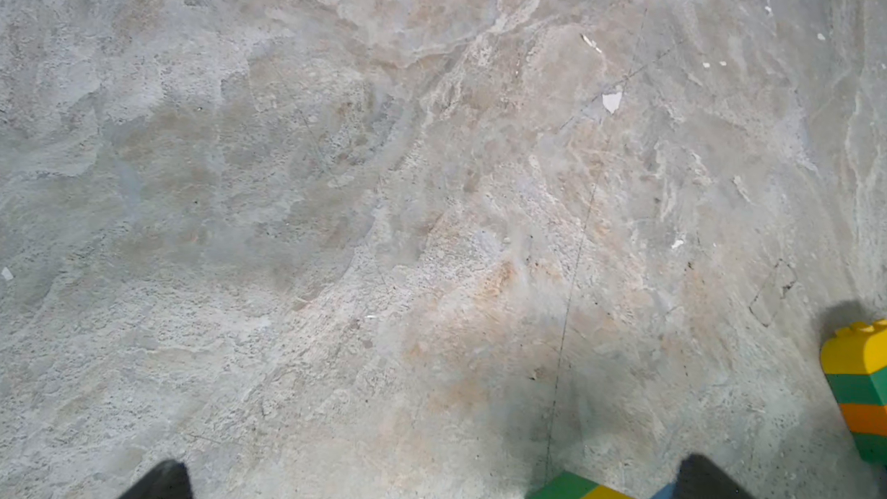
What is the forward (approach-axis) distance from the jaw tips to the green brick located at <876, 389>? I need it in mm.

171

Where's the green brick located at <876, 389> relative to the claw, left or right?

right

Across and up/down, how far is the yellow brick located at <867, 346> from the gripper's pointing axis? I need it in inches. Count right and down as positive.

(12, 6)

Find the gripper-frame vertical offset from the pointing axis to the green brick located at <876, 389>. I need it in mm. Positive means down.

162

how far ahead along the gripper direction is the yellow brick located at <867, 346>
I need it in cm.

19

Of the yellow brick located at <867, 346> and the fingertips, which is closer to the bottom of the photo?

the fingertips

